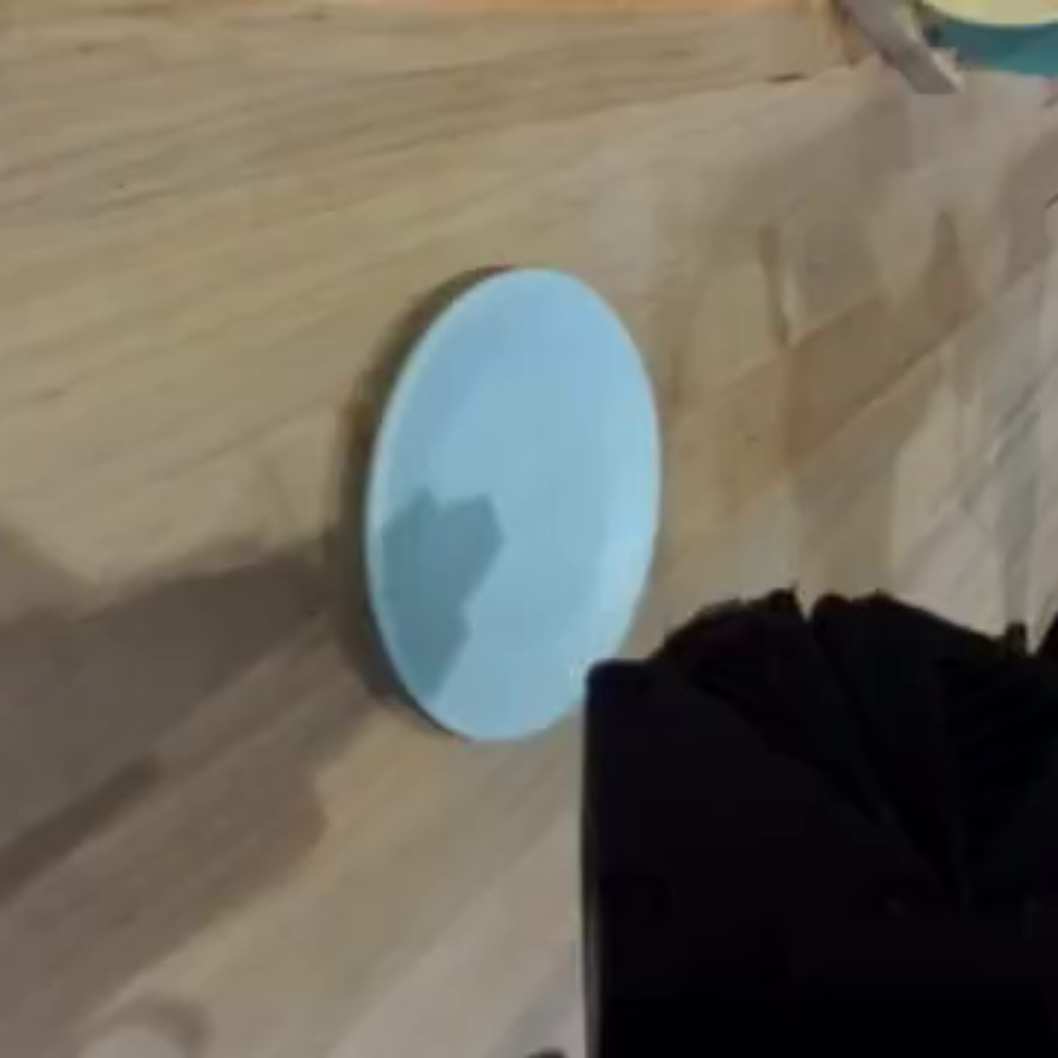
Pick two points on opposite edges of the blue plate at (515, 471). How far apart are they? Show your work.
Real size ≈ 11.3 cm
Edge pixels: (512, 271), (512, 736)
Size in pixels = 736 − 271 = 465 px
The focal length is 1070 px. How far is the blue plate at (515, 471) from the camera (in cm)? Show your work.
Distance from the camera = focal length × real size / size in pixels = 1070 × 11.3 / 465 = 26.0 cm
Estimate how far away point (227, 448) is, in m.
0.20
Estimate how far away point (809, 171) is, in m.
0.39
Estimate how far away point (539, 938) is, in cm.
30.5
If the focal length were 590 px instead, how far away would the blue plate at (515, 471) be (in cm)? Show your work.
Distance from the camera = focal length × real size / size in pixels = 590 × 11.3 / 465 = 14.3 cm
